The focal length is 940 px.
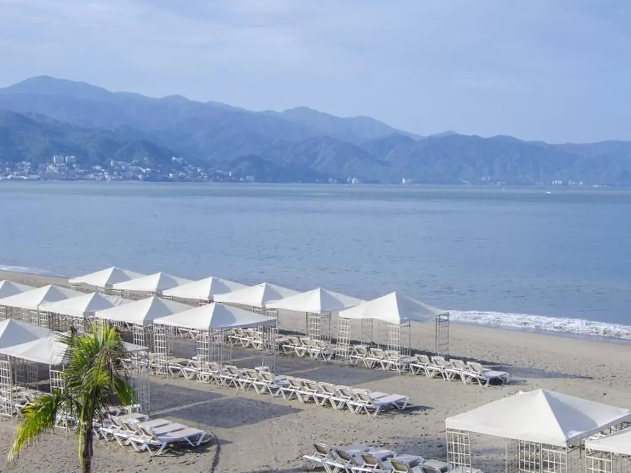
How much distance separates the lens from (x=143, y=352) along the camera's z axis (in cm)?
1750

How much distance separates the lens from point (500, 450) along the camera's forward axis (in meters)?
14.7

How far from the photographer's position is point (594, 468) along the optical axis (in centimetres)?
1199

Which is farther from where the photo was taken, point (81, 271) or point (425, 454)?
point (81, 271)

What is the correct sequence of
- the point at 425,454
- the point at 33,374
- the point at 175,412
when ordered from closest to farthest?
the point at 425,454 < the point at 175,412 < the point at 33,374

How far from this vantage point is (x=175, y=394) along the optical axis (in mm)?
18825

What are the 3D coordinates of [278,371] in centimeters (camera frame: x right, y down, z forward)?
(-82, 305, 2140)

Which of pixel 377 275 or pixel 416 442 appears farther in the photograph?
pixel 377 275

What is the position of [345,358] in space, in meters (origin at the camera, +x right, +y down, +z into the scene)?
(0.72, 2.89, 22.21)

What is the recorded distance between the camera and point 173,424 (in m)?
15.3

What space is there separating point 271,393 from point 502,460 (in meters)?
5.98

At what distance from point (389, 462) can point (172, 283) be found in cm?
1478

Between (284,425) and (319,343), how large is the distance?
7041mm

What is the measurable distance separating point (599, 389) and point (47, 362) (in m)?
11.1

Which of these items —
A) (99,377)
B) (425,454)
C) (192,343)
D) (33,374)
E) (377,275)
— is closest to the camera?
(99,377)

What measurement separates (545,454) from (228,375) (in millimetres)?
7490

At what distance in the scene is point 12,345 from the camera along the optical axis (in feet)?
57.2

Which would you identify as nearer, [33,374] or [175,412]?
[175,412]

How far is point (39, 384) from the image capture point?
19.1 meters

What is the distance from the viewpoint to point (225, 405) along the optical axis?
1786 cm

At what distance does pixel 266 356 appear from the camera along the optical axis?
2285 cm

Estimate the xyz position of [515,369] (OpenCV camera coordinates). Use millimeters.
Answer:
(4749, 3177, 21933)

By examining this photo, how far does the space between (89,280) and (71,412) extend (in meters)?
17.9
